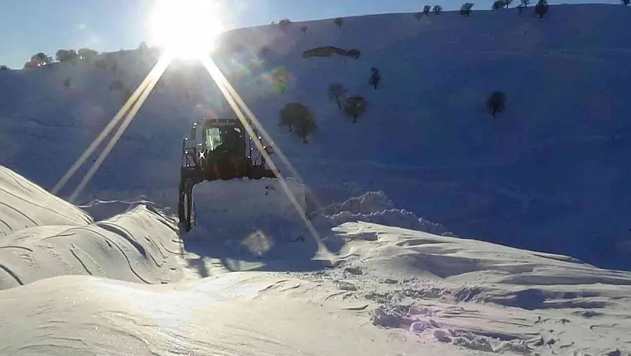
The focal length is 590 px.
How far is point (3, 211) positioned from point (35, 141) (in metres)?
29.5

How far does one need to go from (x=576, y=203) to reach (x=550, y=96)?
1901cm

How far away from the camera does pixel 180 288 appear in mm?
6390

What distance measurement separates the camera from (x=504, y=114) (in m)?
38.9

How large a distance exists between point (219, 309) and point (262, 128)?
34.6m

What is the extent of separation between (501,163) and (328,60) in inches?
1056

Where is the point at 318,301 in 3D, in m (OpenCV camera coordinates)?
(0.03, 1.25, 5.93)

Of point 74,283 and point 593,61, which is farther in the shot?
point 593,61

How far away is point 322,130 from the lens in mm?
38680

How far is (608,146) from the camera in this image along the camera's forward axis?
1186 inches

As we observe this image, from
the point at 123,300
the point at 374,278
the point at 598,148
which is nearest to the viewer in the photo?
the point at 123,300

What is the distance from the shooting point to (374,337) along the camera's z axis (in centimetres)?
457

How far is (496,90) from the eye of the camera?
42.7 metres

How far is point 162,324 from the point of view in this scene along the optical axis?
12.2 ft

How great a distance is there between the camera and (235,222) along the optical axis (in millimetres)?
12248

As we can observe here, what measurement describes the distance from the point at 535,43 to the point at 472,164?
1060 inches

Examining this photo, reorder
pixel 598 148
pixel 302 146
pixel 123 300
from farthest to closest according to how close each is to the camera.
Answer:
pixel 302 146 → pixel 598 148 → pixel 123 300

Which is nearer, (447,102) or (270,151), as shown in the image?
(270,151)

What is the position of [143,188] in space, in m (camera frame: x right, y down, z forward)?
(-8.18, 0.48, 27.83)

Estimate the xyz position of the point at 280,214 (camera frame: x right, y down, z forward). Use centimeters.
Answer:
(-73, 76, 1237)

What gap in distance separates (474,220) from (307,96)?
25.7 m

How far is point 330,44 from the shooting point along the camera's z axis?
62.9 m

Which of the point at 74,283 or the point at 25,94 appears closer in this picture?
the point at 74,283
